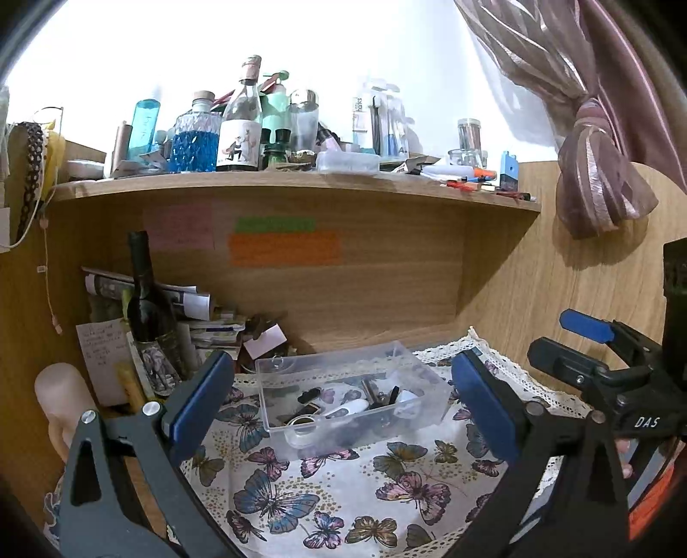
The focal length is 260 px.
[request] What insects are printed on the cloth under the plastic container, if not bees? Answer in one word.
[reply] Butterflies
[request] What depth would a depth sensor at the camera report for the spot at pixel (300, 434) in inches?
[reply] 10.4
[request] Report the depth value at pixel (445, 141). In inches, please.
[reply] 21.3
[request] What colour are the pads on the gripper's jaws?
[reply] The pads on the gripper's jaws are blue.
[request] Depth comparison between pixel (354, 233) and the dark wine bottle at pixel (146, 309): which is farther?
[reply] pixel (354, 233)
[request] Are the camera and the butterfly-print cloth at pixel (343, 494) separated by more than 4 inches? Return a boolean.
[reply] True
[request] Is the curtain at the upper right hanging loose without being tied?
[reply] No, the curtain is gathered and tied.
